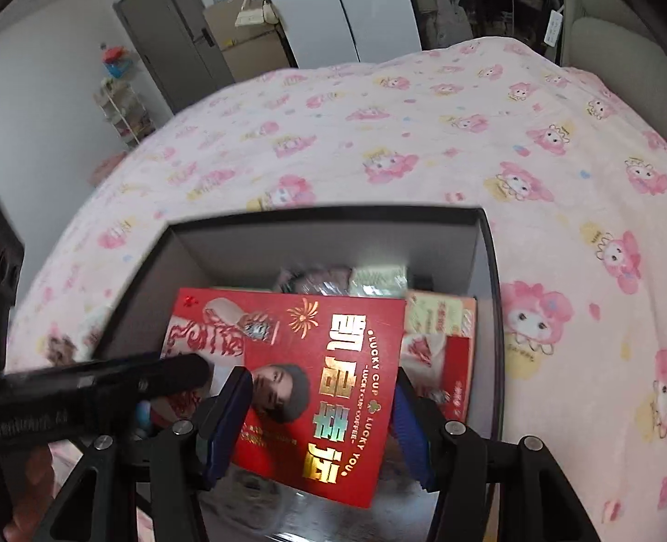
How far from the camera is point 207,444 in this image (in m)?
0.063

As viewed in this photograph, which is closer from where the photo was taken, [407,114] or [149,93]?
[407,114]

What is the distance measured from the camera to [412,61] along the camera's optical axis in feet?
2.298

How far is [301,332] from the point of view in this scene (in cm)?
12.2

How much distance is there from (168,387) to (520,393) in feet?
0.758

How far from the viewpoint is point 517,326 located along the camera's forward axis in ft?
0.661

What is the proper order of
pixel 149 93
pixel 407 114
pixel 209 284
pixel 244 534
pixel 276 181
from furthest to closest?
pixel 149 93
pixel 407 114
pixel 276 181
pixel 209 284
pixel 244 534

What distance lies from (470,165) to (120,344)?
462mm

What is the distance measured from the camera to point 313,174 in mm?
413

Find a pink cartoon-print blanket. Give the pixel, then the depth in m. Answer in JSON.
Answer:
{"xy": [412, 144], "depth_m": 0.409}

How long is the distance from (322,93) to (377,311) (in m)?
0.729

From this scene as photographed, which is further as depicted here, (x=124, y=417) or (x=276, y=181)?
(x=276, y=181)

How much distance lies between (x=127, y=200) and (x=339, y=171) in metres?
0.499

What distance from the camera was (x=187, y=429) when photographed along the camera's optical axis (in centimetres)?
6.6

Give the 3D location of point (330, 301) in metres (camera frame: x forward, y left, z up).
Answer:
(0.124, 0.001, -0.013)

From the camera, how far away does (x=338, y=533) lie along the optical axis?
4.41 inches

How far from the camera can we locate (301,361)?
116 mm

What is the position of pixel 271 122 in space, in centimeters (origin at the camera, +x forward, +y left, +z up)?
(60.8, 14.2, 36.0)

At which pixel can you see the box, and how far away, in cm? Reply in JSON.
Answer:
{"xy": [320, 212], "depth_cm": 21.5}
